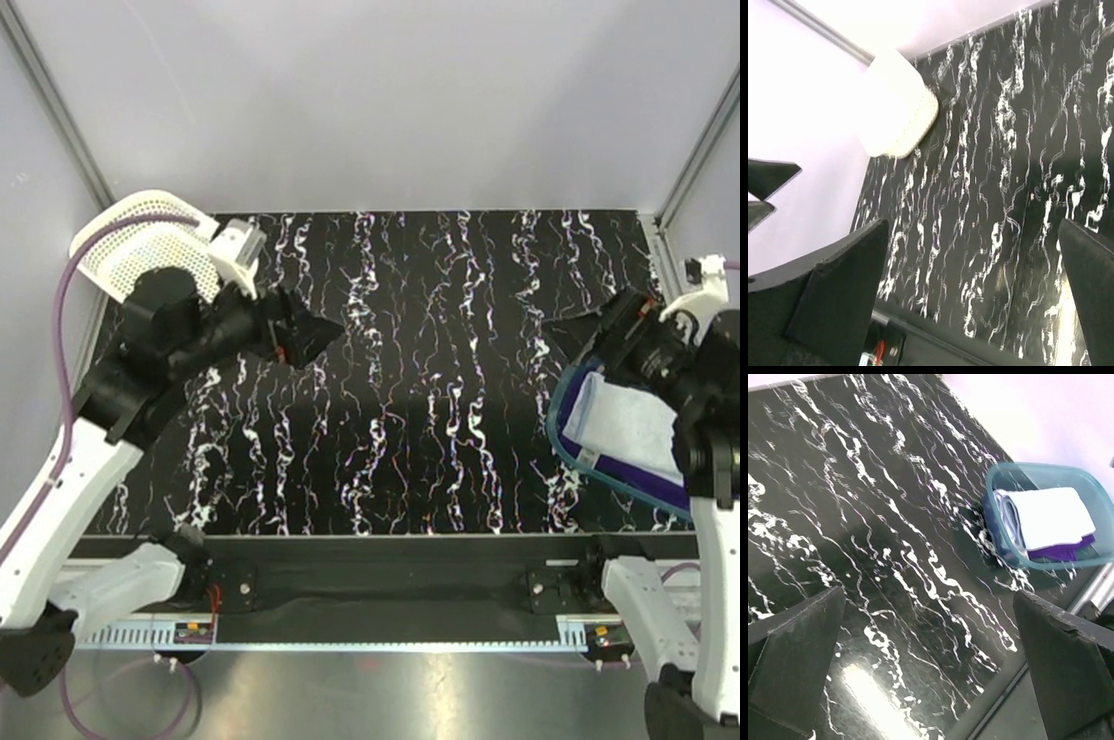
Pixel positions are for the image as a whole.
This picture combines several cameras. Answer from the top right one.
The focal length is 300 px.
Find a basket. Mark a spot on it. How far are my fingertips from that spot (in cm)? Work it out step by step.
Where the fingertips would meet: pixel (973, 225), depth: about 14.9 cm
Basket: pixel (901, 107), depth: about 86.1 cm
Forward = object depth - fingertip depth = 86.1 - 14.9 = 71.2 cm
Right of the fingertips: about -21.5 cm
Down from the fingertips: about -24.8 cm
Distance = sqrt(forward^2 + right^2 + down^2) = sqrt(71.2^2 + (-21.5)^2 + (-24.8)^2) = 78.4 cm
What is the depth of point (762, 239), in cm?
77.1
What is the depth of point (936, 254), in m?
0.635
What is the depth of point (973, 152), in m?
0.656
